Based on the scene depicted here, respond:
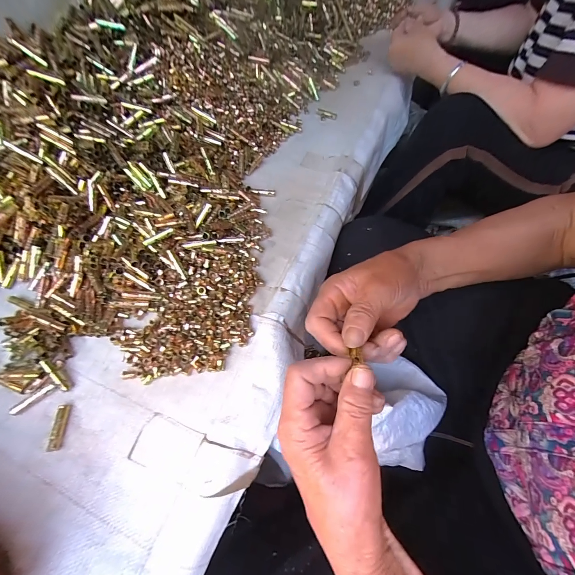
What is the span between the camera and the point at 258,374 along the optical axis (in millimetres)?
292

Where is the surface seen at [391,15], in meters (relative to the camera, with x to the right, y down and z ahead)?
(0.261, -0.680, 0.710)

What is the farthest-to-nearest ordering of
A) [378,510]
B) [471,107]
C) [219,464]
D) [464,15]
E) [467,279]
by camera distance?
[464,15], [471,107], [467,279], [219,464], [378,510]

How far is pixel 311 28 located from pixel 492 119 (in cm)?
43.9

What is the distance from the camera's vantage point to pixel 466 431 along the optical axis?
414mm

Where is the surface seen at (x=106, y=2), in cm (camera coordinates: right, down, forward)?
(-28.2, -44.5, 44.4)

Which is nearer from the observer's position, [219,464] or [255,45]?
[219,464]

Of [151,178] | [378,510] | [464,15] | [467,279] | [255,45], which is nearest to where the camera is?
[378,510]

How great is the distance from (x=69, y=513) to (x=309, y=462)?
221 mm

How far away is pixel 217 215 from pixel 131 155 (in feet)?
0.497

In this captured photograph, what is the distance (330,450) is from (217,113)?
477 millimetres

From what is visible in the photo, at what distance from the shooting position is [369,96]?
1.829ft

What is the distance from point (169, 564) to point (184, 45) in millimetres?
644

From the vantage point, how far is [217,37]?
1.581 feet

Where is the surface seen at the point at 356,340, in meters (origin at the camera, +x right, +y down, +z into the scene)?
(0.053, 0.041, 0.218)

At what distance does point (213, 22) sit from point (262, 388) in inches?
24.10

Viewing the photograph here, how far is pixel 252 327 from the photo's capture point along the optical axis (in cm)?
31.6

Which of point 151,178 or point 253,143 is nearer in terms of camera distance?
point 151,178

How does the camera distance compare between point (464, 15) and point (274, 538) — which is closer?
point (274, 538)

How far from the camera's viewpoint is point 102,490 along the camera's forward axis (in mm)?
249

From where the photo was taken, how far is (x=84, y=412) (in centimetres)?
28.4

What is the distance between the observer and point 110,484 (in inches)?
9.89

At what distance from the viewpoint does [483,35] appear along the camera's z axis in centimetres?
65.8
